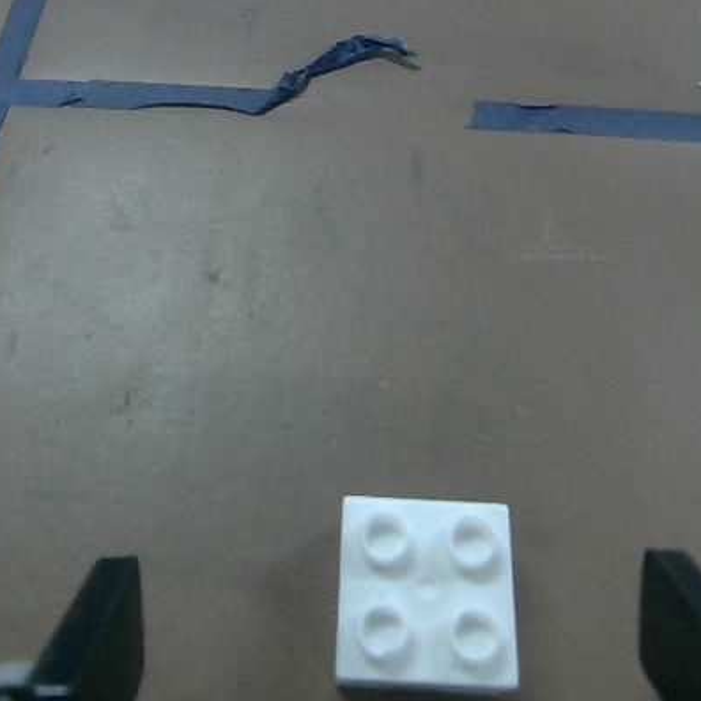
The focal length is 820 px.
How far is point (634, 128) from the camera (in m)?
0.226
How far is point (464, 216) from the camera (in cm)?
21.2
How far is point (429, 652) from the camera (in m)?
0.143
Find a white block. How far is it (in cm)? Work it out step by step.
Pixel: (425, 588)
Opposite edges: (340, 591), (512, 599)
Size in the image = sqrt((512 - 340)^2 + (599 - 591)^2) = 172 px
Physical size ≈ 3.1 cm
Distance = focal length * physical size / size in the image = 820 * 3.1 / 172 = 14.8 cm
